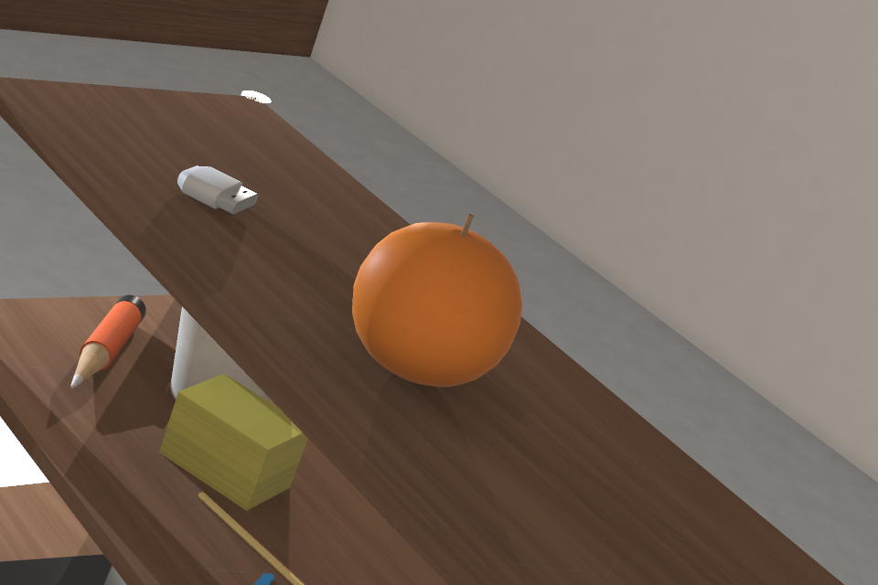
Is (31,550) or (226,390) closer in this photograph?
(226,390)

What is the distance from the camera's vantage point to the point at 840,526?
11.187ft

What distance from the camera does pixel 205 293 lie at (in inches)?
28.66

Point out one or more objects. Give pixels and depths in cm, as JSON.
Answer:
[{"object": "plug", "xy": [216, 189], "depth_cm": 81.2}]

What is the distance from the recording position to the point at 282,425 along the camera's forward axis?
0.856 m

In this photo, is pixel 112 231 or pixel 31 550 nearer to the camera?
pixel 112 231

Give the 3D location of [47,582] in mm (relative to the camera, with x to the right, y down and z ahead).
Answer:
(-232, 172, 951)

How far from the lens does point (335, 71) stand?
503.3cm

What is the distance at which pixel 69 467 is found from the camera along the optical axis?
82.4 centimetres

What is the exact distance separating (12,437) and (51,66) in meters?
3.311

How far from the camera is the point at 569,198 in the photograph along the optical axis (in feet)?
14.226

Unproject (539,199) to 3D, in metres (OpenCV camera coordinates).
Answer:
(0.275, -0.255, 4.417)

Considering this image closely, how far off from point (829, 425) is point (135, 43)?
2251mm

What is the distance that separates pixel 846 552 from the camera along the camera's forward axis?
3310mm

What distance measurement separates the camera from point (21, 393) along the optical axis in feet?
2.859

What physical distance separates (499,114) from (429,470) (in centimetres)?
390.8

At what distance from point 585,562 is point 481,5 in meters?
4.032

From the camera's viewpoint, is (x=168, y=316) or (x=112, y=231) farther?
(x=168, y=316)
